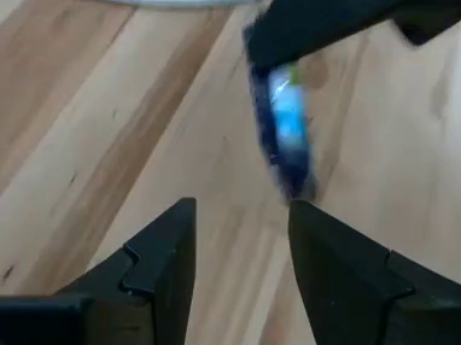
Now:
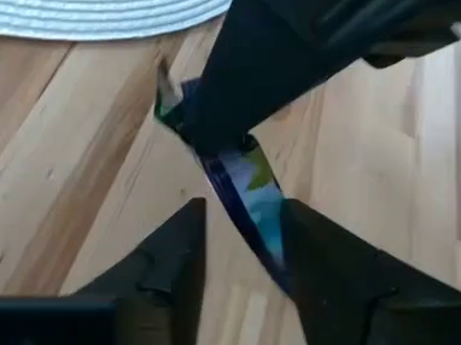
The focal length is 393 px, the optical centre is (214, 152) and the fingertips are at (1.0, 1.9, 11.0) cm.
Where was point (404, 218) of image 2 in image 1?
[425, 195]
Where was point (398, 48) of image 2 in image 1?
[419, 18]
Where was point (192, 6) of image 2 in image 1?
out of view
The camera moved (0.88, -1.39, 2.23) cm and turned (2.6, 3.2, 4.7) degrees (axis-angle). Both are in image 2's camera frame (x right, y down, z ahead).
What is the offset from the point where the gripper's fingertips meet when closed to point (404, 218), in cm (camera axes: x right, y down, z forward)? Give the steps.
In image 1: (425, 195)
Lens distortion: small, but the point shifts too little to triangulate reliably
Depth: about 24.5 cm
Right of the camera: about 12.0 cm
Down from the camera: about 4.2 cm
Offset = (right, down, depth) - fingertips = (12.0, 4.2, 24.5) - (1.0, 1.9, 11.0) = (11.0, 2.3, 13.5) cm
Between the fingers? no
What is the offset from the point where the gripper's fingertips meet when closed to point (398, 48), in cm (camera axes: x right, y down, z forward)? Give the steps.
In image 1: (419, 18)
Lens distortion: small
Without the rotation = (419, 18) rotated by (-2.6, -3.2, -4.7) degrees = (379, 26)
Disparity in y = 26 - 48 = -22 px
Pixels from centre = 26 - 152 = -126 px
Depth = (focal length * move down - pixels from centre * move ahead) / disparity = (393 * (-1.39) - (-126) * 2.23) / (-22) = (-546.27 - (-280.98)) / (-22) = -265.29 / (-22) = 12.1 cm
Right of the camera = (x - centre x) * depth / focal length = (398 - 214) * 12.1 / 393 = 5.7 cm
Down from the camera = (y - centre y) * depth / focal length = (48 - 152) * 12.1 / 393 = -3.2 cm
Offset = (right, down, depth) - fingertips = (5.7, -3.2, 12.1) - (1.0, 1.9, 11.0) = (4.7, -5.1, 1.1) cm
Between the fingers? no
